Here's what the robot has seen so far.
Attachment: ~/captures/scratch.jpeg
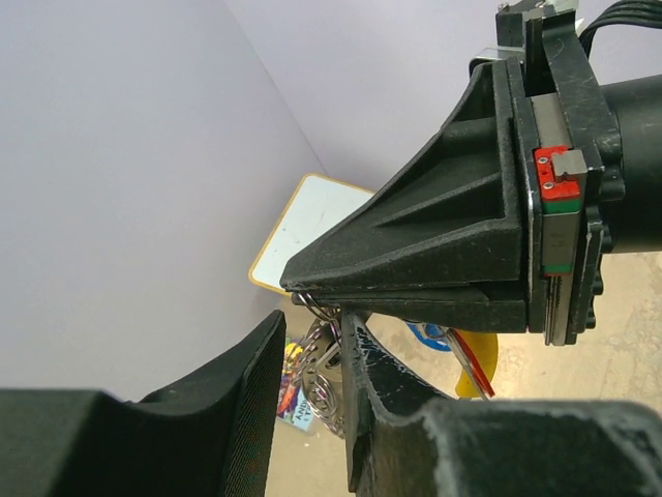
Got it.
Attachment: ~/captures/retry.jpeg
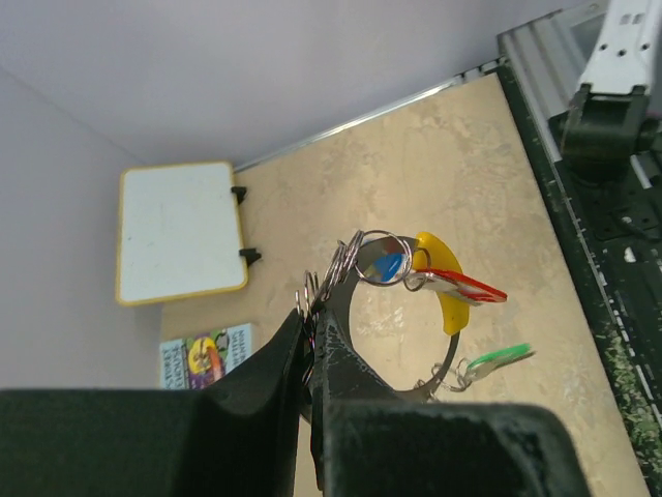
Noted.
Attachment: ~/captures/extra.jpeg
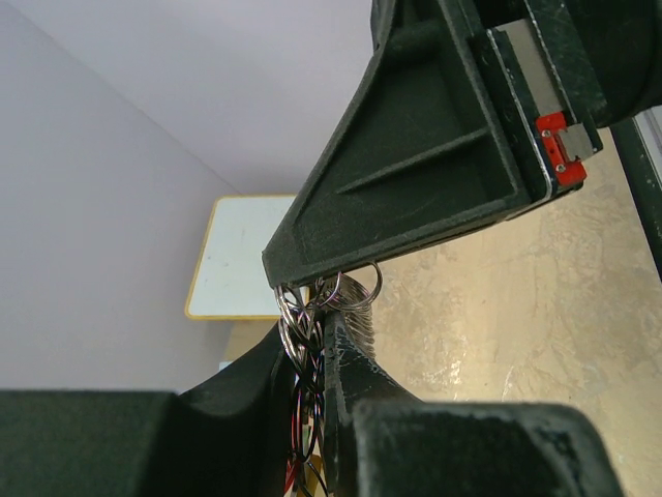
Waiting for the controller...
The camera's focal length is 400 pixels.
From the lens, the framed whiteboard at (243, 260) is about 751 millimetres away.
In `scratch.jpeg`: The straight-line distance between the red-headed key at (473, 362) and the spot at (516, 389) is 405 millimetres.
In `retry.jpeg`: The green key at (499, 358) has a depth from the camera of 492 millimetres.
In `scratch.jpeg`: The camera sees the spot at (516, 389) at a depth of 514 millimetres.
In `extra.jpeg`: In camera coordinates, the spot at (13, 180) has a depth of 588 millimetres.
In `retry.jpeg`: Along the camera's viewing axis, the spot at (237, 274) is 696 millimetres out.
